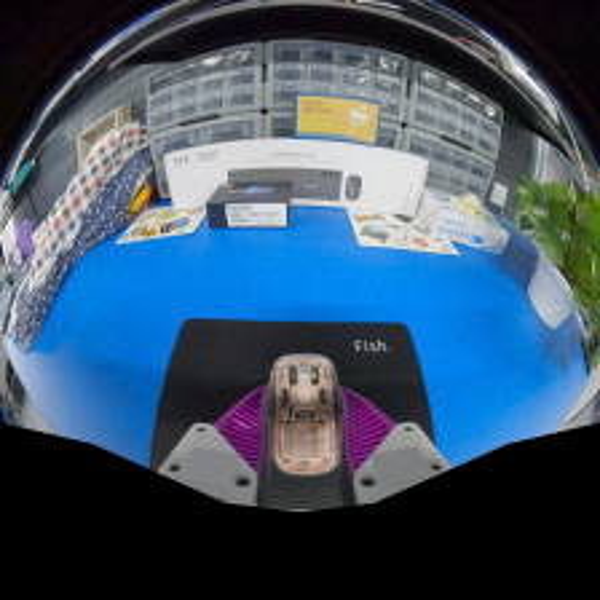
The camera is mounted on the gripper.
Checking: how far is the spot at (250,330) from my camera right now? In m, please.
Approximately 0.247 m.
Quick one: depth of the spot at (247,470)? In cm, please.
Approximately 6.7 cm.
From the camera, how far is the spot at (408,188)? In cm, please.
Approximately 40.1 cm.
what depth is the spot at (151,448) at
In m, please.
Approximately 0.148 m.
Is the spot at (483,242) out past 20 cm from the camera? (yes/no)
Yes.
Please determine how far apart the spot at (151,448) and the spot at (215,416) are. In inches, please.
Approximately 3.1 in.
